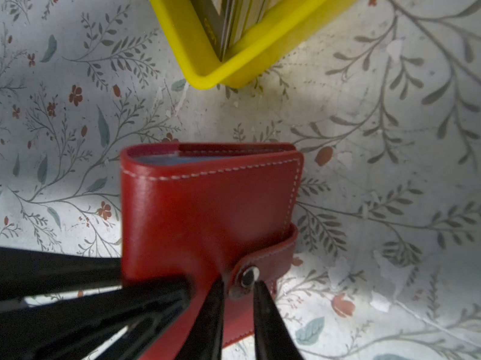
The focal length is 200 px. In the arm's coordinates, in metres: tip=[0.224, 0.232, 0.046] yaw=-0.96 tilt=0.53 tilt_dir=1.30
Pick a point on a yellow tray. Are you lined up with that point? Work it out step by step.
Yellow tray: pixel (292, 20)
Where the gripper would land: (242, 293)
Gap right in the image: about 0.021 m
Gap up in the image: about 0.105 m
Image right, in the arm's axes = (cos(yaw), sin(yaw)) = (cos(-0.96), sin(-0.96)) = (0.574, -0.819)
Image up, in the arm's axes = (-sin(yaw), cos(yaw)) = (0.819, 0.574)
Move = gap right * image right + gap up * image up = 0.021 * (0.574, -0.819) + 0.105 * (0.819, 0.574) = (0.098, 0.043) m
Target = tip + move = (0.224, 0.232) + (0.098, 0.043) = (0.322, 0.275) m
Length of the move = sqrt(0.098^2 + 0.043^2) = 0.107 m
Lined up (within 0.02 m)? 0.107 >= 0.02, so no
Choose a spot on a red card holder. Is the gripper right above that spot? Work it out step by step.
Red card holder: pixel (208, 198)
Where the gripper would land: (242, 293)
Gap right in the image: about -0.002 m
Gap up in the image: about 0.046 m
Image right, in the arm's axes = (cos(yaw), sin(yaw)) = (cos(-0.96), sin(-0.96)) = (0.574, -0.819)
Image up, in the arm's axes = (-sin(yaw), cos(yaw)) = (0.819, 0.574)
Move = gap right * image right + gap up * image up = -0.002 * (0.574, -0.819) + 0.046 * (0.819, 0.574) = (0.037, 0.028) m
Target = tip + move = (0.224, 0.232) + (0.037, 0.028) = (0.261, 0.260) m
Length of the move = sqrt(0.037^2 + 0.028^2) = 0.046 m
Lined up (within 0.02 m)? 0.046 >= 0.02, so no
